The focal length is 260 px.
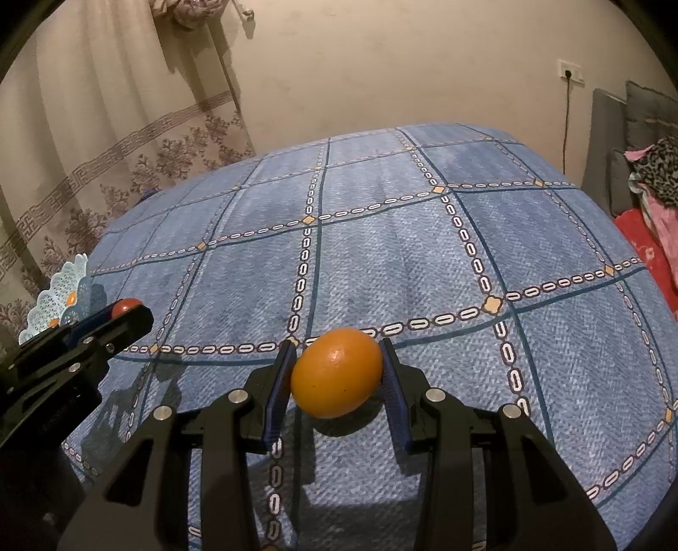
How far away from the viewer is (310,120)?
3.021 ft

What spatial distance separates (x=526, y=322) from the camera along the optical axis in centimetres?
12.0

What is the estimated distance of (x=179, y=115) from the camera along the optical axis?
1.976 feet

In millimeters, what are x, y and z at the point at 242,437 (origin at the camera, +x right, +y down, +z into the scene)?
(-27, 44, 61)

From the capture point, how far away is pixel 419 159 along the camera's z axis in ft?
0.917

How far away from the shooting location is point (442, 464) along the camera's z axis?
0.047 meters

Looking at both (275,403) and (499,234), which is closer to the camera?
(275,403)

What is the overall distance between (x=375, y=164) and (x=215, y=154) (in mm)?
910

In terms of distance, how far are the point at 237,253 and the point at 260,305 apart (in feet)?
0.257

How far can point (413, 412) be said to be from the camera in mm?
70

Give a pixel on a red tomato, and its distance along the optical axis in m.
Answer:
(126, 306), 0.122 m

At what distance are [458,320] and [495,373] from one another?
39mm

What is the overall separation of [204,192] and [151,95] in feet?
1.643

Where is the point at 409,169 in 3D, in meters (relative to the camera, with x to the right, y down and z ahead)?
(0.082, -0.123, 0.266)

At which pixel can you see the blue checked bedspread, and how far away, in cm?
(423,254), 17.8 cm

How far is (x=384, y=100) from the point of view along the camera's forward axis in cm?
83.1

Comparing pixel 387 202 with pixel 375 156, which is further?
pixel 375 156

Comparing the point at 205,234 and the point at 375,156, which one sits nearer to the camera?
the point at 205,234

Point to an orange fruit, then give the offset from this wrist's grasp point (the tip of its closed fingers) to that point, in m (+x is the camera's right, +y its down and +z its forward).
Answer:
(337, 373), offset (-0.001, -0.001, -0.034)

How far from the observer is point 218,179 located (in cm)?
40.9
